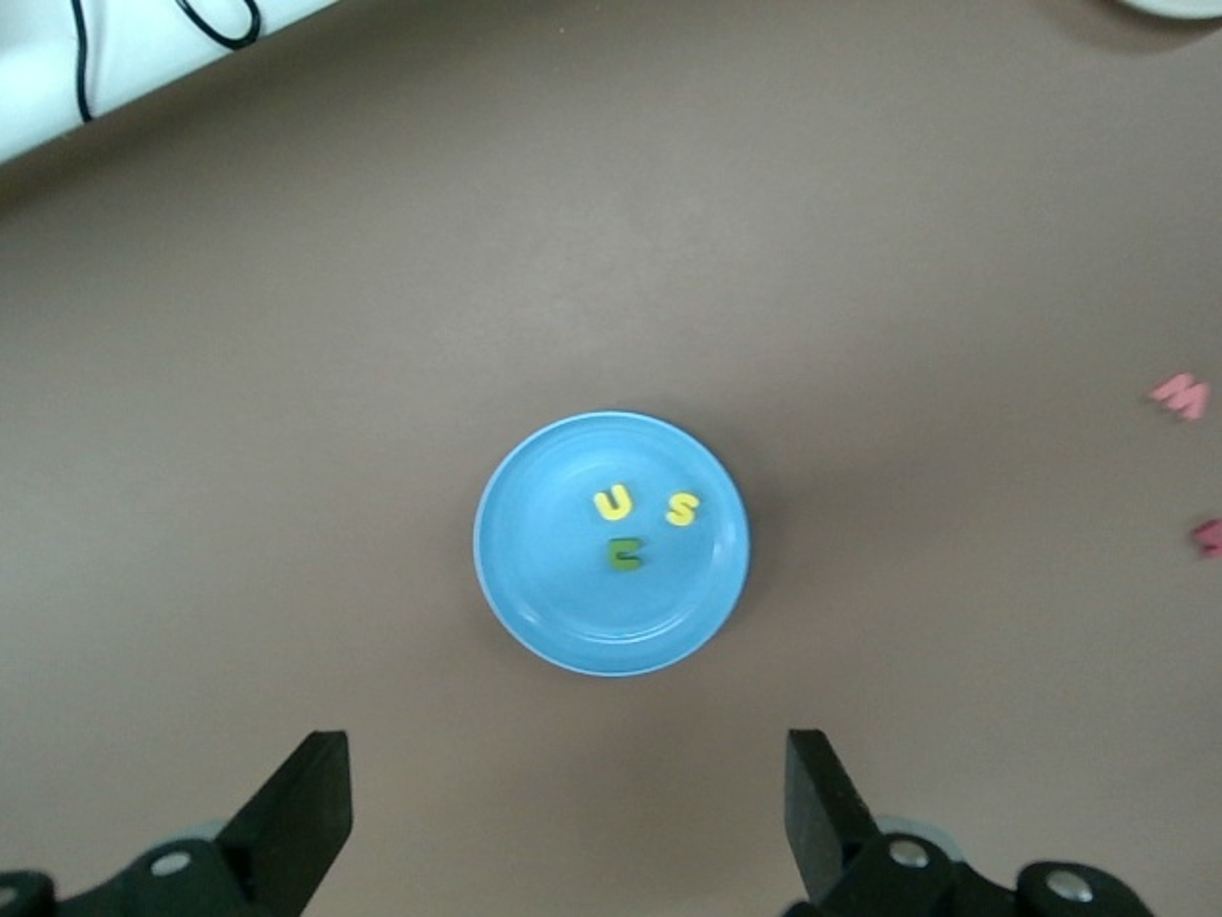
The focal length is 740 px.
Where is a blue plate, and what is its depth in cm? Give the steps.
Pixel: (613, 543)
Endpoints: (474, 544), (747, 544)
Apparent span = 747 - 474 = 273 px
True span ~ 19.8 cm
Depth = focal length * true span / apparent span = 740 * 19.8 / 273 = 53.7 cm
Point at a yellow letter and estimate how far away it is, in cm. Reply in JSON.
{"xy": [684, 505], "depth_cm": 54.1}
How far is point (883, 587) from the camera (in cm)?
55.7
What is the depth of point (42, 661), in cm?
58.9
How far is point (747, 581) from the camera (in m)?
0.559
